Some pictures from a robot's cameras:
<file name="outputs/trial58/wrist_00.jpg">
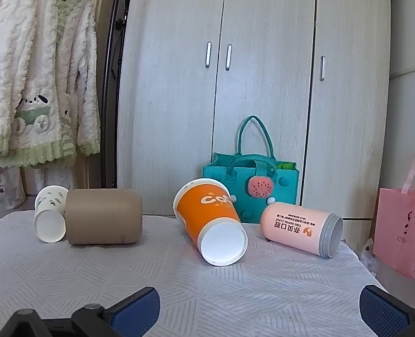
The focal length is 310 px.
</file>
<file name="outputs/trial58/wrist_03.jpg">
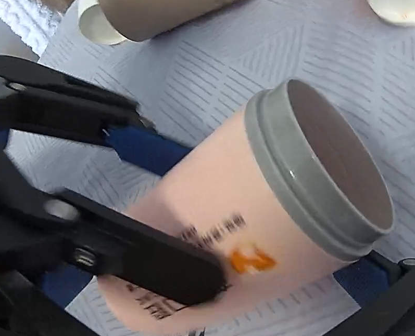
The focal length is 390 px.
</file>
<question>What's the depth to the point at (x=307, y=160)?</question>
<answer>9.2 cm</answer>
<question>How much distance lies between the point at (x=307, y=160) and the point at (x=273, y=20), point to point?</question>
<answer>17.6 cm</answer>
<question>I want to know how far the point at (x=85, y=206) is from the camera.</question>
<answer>9.1 cm</answer>
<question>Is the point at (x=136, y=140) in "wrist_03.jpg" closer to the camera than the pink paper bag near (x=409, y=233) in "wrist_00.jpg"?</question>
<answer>Yes</answer>
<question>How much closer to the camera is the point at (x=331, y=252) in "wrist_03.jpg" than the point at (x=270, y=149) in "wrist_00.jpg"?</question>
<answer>98.6 cm</answer>
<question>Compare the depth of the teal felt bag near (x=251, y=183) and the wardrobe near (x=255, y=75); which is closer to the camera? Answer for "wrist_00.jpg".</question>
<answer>The teal felt bag</answer>
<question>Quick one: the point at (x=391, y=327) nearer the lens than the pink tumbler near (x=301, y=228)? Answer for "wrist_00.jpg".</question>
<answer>Yes</answer>
